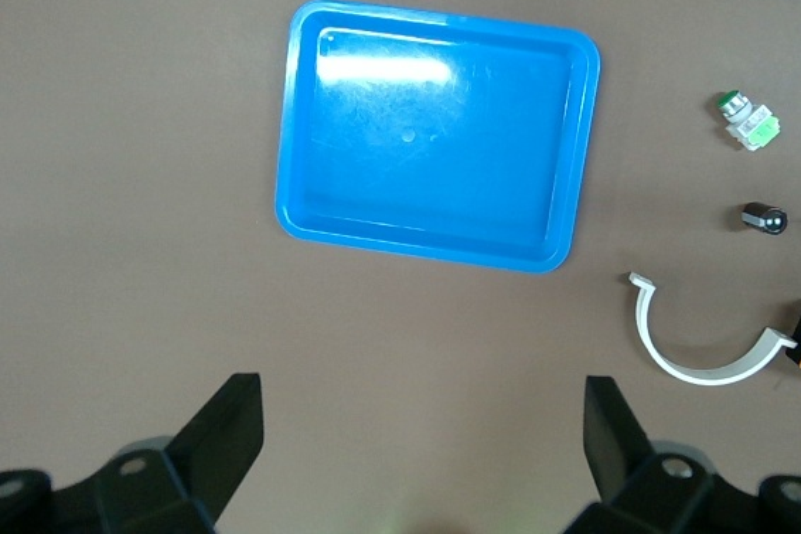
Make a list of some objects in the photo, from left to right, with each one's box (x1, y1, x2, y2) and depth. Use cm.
- blue plastic tray: [276, 0, 601, 272]; 62.1 cm
- white curved plastic part: [630, 272, 797, 385]; 61.9 cm
- green and white connector: [718, 91, 780, 152]; 57.1 cm
- black cylindrical part: [742, 203, 787, 235]; 56.7 cm

